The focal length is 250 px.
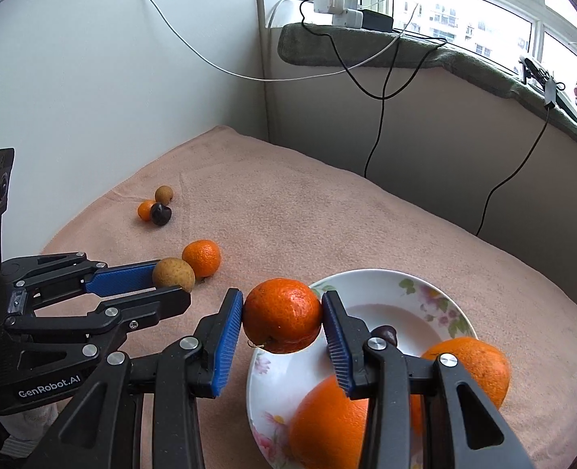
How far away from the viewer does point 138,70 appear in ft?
0.83

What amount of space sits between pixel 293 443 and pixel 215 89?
496mm

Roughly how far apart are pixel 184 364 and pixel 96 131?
352mm

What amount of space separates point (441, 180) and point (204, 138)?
0.42m

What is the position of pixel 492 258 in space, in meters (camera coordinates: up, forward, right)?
(-0.028, 0.223, 0.246)

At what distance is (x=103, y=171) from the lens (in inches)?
11.31

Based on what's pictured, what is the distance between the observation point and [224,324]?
0.290ft

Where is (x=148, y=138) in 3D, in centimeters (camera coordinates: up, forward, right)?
(15.4, 33.1, -22.2)

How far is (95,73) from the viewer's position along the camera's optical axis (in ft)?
0.65

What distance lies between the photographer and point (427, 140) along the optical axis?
333 millimetres

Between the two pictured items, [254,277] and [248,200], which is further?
[248,200]

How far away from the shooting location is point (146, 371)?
2.53 inches

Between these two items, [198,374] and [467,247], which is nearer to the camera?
[198,374]

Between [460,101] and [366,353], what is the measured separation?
375mm

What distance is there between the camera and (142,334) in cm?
18.2

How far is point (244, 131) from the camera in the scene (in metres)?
0.51

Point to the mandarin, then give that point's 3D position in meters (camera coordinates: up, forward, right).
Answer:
(282,320), at (-0.037, 0.104, -0.002)

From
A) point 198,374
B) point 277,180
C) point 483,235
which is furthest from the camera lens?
point 483,235

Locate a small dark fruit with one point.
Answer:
(385, 334)
